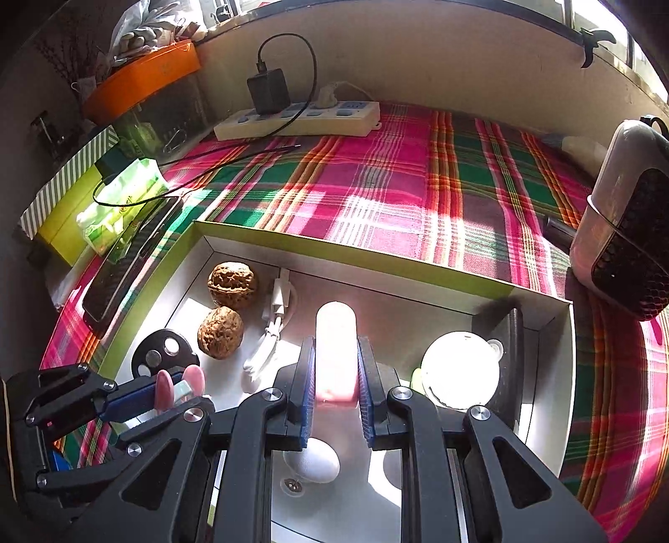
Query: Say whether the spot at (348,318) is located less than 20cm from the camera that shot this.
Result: yes
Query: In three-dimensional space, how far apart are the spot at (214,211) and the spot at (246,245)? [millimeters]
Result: roughly 96mm
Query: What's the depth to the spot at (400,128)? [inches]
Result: Roughly 10.9in from the viewpoint.
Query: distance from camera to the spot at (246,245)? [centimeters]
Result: It's roughly 16.1cm from the lens.
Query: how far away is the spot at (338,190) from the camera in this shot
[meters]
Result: 0.210m, roughly.
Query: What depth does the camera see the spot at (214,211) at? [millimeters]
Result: Its depth is about 224mm.
